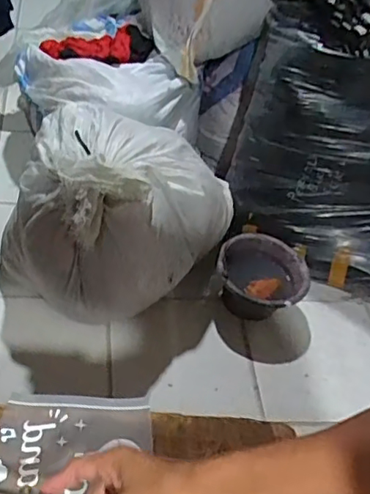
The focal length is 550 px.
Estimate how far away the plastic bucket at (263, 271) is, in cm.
164.8
